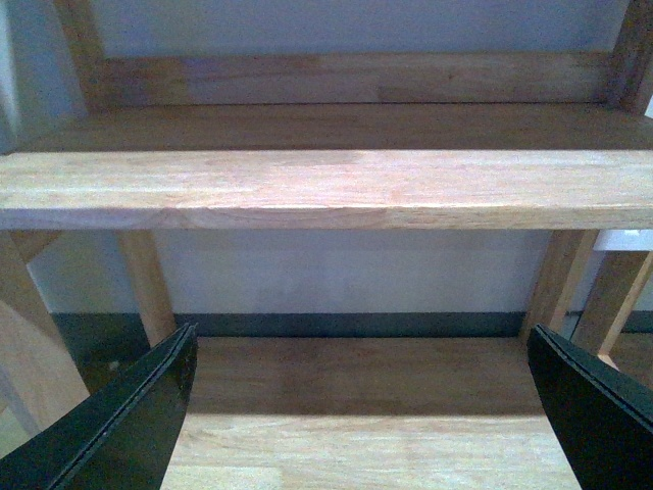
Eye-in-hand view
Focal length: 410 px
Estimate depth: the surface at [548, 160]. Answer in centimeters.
34.0 centimeters
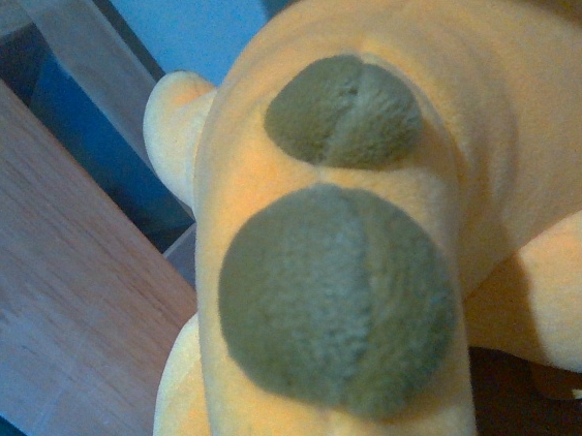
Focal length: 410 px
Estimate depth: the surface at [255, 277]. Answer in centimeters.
5.9 centimeters
